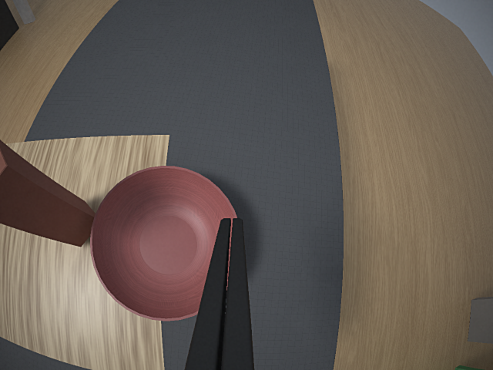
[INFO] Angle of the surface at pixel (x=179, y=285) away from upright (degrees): 59 degrees
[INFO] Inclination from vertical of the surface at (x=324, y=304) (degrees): 90 degrees
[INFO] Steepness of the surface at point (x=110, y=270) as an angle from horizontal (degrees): 53 degrees
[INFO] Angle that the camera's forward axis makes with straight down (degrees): 21 degrees
